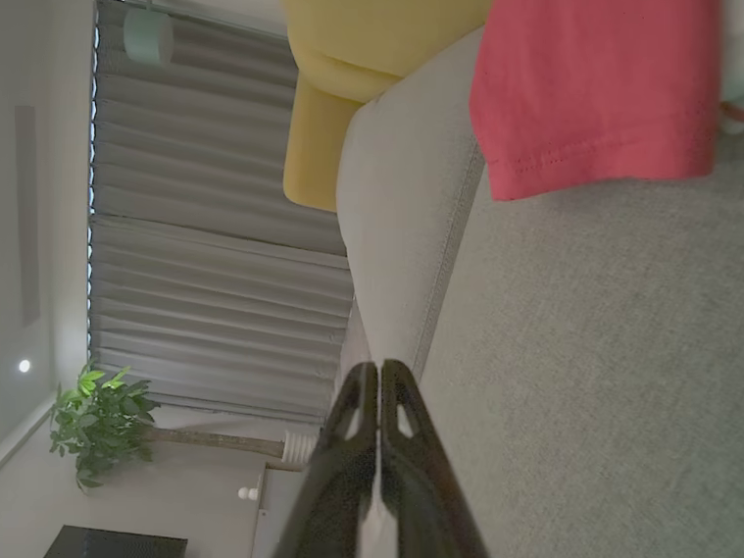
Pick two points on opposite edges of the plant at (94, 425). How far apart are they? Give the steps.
Real span ≈ 71.2 cm
Opposite edges: (51, 447), (148, 398)
Span in pixels = √((148 − 51)² + (447 − 398)²) = 109 px
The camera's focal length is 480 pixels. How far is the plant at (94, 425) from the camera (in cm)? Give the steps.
Distance = focal length × real span / span in pixels = 480 × 71.2 / 109 = 313.5 cm
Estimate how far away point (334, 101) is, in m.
2.59
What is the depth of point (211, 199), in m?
3.62
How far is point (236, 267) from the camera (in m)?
3.81
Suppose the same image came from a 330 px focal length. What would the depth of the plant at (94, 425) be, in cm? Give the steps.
Distance = focal length × real span / span in pixels = 330 × 71.2 / 109 = 215.6 cm
